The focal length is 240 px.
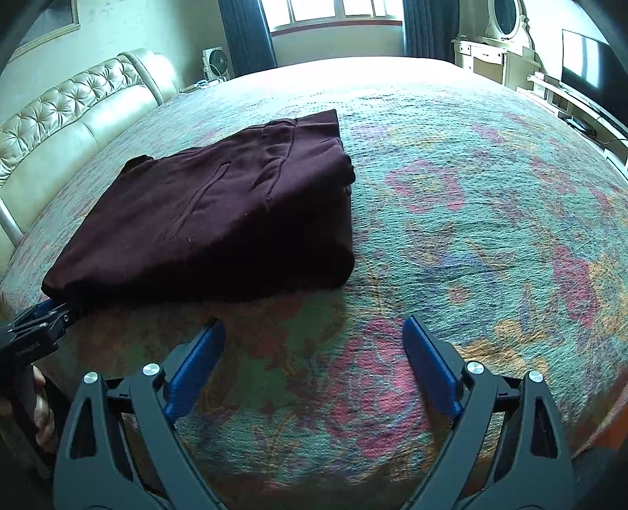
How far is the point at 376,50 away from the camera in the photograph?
191.0 centimetres

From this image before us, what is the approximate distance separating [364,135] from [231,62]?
2810mm

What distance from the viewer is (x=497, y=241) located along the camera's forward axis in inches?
5.36

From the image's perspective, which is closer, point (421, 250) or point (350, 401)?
point (350, 401)

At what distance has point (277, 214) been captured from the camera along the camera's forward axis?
0.118 m

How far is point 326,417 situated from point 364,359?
1.34 inches

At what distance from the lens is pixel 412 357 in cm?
9.7

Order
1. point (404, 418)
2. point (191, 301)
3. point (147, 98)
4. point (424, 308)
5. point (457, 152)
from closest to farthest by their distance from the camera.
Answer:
point (404, 418) → point (424, 308) → point (191, 301) → point (457, 152) → point (147, 98)

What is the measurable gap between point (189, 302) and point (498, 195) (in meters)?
0.266

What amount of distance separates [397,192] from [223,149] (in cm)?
17.6

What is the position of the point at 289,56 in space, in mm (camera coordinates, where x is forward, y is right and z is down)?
(2045, -273, -2224)

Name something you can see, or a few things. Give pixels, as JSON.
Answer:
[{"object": "pants", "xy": [220, 212]}, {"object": "tufted cream headboard", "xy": [74, 114]}]

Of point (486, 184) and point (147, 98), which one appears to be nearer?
point (486, 184)

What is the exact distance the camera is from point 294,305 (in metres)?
0.135

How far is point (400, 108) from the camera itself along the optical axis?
0.320 meters

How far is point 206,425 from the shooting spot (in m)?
0.091

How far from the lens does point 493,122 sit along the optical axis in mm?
262

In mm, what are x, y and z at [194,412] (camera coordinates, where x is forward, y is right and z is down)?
(96, -63, 86)
